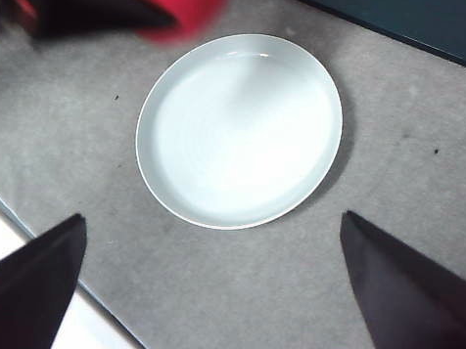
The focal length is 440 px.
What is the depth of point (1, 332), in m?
0.083
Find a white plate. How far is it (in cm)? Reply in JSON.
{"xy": [241, 119], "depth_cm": 40.3}
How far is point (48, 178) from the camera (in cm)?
44.5
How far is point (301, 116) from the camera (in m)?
0.385
